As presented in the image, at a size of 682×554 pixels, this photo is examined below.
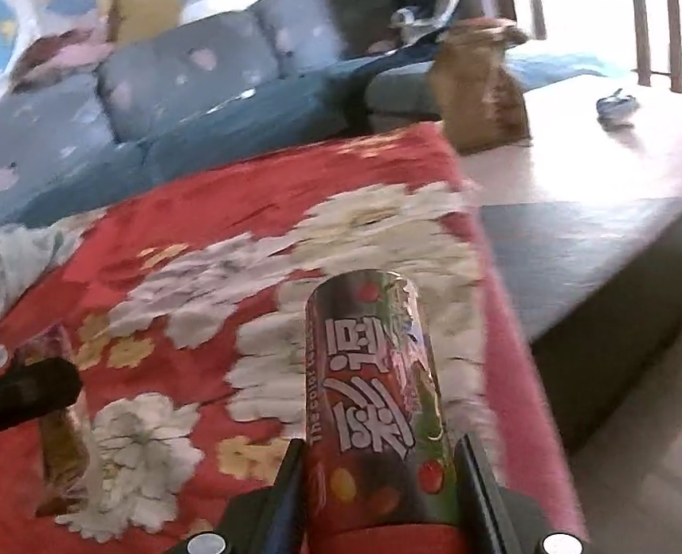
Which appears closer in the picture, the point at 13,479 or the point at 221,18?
the point at 13,479

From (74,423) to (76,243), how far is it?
1.678ft

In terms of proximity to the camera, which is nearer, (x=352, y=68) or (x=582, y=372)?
(x=582, y=372)

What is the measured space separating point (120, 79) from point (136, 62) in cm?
13.3

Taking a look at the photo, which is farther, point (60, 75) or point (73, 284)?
point (60, 75)

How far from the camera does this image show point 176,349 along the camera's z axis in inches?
12.55

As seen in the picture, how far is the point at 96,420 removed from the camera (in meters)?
0.282

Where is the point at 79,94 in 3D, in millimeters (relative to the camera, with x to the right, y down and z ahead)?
(-1375, -994, 2198)

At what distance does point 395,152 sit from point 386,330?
1.498 feet

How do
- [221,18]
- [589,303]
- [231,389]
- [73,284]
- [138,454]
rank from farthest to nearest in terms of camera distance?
[221,18], [589,303], [73,284], [231,389], [138,454]

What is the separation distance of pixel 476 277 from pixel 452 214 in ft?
0.269

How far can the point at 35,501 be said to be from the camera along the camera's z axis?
231 millimetres

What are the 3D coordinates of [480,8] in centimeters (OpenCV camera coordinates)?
(71.5, -149.2, 232.1)

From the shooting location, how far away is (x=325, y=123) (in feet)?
6.851

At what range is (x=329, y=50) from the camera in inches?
106.03

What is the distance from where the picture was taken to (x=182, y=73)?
238.1 centimetres

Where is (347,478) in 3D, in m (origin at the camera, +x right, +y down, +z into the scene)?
(0.001, 0.040, 0.092)

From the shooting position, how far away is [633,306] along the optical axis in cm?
61.4

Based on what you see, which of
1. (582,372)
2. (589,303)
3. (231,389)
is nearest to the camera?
(231,389)

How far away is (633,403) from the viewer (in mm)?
818

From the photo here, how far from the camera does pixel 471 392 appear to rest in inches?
8.39

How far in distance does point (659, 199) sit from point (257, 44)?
2.438 m

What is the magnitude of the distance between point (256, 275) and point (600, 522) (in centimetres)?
67.6
